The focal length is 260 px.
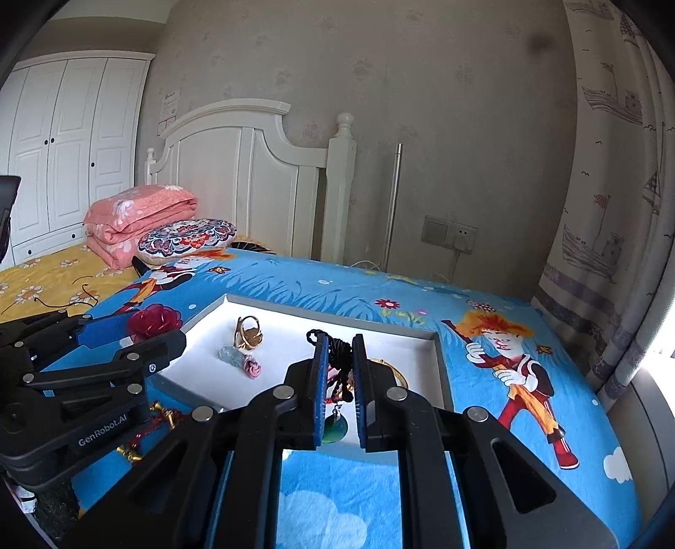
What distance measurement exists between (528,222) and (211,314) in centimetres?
87.2

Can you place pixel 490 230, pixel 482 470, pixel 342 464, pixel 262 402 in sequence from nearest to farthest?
pixel 482 470, pixel 262 402, pixel 342 464, pixel 490 230

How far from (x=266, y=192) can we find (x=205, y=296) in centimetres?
70.0

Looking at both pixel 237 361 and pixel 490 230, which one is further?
pixel 490 230

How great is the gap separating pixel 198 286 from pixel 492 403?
48.6cm

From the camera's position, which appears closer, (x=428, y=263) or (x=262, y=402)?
(x=262, y=402)

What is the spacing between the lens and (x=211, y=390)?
223 mm

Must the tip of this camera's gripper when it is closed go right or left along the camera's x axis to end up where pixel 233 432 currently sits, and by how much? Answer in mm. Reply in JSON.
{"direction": "left", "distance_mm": 33}

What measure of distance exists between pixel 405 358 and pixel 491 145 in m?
0.727

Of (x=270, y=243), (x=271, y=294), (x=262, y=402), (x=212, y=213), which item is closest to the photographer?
(x=262, y=402)

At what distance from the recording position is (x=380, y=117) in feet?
2.468

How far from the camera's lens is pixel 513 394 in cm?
24.4

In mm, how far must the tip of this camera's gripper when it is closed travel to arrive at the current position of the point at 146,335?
129

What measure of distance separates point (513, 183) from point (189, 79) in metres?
1.813

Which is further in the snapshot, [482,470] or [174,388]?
[174,388]

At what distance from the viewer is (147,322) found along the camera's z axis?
13.8cm

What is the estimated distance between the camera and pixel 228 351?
0.840 ft

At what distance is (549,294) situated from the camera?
457 millimetres

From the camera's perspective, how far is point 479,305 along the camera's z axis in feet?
1.542

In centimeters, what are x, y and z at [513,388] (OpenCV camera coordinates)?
(21.8, 13.7, 25.2)

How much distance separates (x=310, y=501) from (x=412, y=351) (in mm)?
219

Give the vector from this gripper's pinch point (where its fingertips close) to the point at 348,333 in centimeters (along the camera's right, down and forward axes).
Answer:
(1.0, 3.1, 19.3)

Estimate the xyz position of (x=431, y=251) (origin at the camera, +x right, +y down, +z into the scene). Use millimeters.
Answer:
(305, -94, 826)

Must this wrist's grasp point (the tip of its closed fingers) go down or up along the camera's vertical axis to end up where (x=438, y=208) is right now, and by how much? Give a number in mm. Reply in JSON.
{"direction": "up", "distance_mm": 264}

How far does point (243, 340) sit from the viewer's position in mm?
279

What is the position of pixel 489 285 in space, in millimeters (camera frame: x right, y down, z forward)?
(502, 21, 770)

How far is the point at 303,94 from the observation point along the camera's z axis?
0.832 m
